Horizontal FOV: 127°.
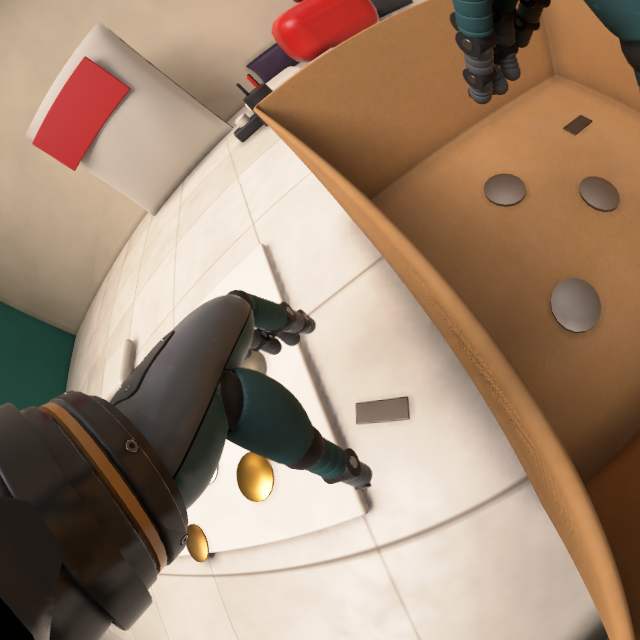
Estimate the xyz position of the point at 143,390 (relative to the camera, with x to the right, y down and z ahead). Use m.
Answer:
(-0.053, 0.021, 0.074)

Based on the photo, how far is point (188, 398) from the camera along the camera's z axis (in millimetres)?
76

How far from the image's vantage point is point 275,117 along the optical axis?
0.268 metres

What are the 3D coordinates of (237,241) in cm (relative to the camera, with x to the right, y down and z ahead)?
(-17.9, -17.0, 59.5)

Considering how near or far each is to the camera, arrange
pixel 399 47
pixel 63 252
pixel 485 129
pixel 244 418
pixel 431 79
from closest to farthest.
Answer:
pixel 244 418 < pixel 399 47 < pixel 431 79 < pixel 485 129 < pixel 63 252

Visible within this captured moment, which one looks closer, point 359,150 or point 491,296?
point 491,296

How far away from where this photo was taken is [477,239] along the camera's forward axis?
0.935 ft

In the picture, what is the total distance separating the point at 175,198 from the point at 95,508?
4.649 feet

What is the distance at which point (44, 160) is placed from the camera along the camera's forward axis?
92.8 cm

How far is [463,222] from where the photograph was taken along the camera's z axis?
0.302 metres

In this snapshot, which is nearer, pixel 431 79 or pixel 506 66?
pixel 506 66

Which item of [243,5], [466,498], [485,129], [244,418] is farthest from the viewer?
[243,5]

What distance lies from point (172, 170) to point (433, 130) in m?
1.225

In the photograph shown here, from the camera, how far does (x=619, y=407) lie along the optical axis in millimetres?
145

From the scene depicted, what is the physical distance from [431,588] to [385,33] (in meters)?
0.591

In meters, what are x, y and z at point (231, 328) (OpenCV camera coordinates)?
(-0.035, 0.003, 0.111)

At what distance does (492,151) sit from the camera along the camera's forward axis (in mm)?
307

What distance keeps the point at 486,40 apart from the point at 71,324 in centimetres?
277.1

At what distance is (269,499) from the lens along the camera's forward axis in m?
0.302

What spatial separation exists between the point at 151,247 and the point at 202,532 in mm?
1100

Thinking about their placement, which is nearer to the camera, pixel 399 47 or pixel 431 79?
pixel 399 47

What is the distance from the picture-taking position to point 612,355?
6.43 inches

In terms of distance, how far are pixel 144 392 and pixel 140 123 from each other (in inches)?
52.20
